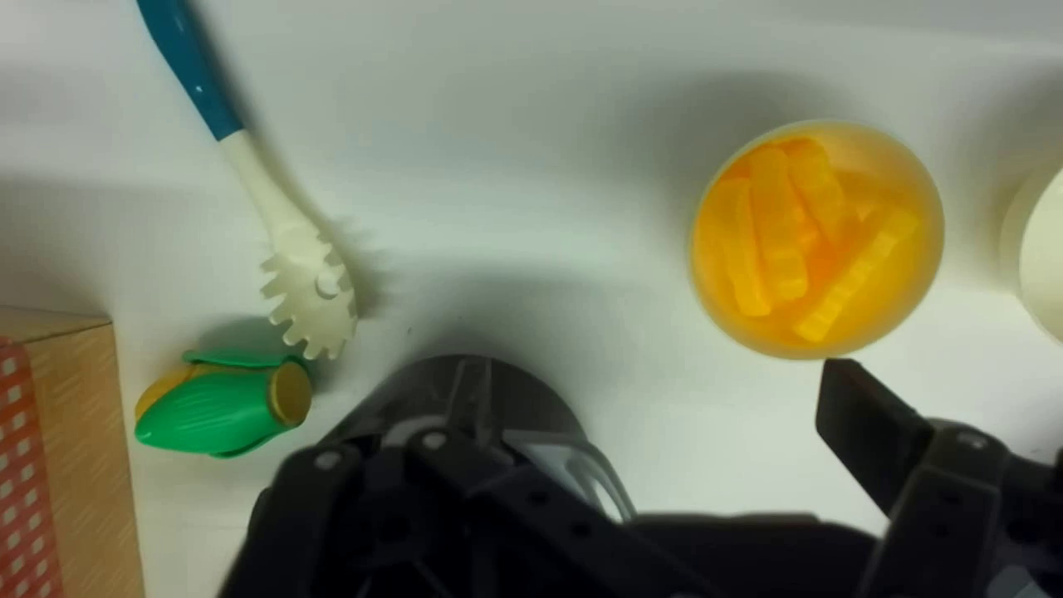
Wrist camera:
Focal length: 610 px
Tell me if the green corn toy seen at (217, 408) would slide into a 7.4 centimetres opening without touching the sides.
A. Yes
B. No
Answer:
A
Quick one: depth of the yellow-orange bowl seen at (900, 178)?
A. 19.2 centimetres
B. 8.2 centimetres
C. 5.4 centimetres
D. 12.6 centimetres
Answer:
A
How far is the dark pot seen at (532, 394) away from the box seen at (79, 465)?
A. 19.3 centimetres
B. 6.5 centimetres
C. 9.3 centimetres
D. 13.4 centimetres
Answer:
A
